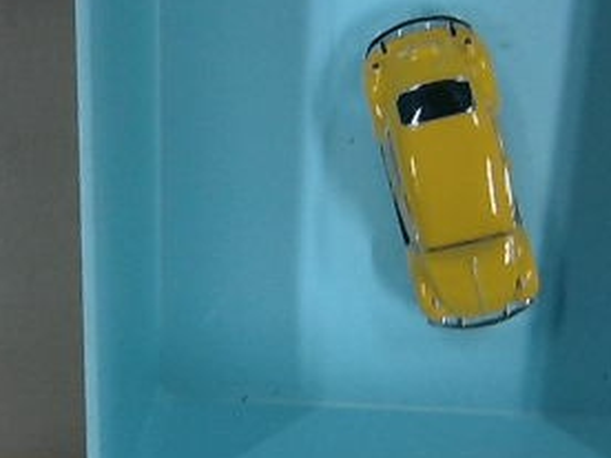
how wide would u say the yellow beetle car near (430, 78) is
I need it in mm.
roughly 41mm
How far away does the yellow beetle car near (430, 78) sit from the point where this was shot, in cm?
roughly 36.7cm
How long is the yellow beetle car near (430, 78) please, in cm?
roughly 12.0cm
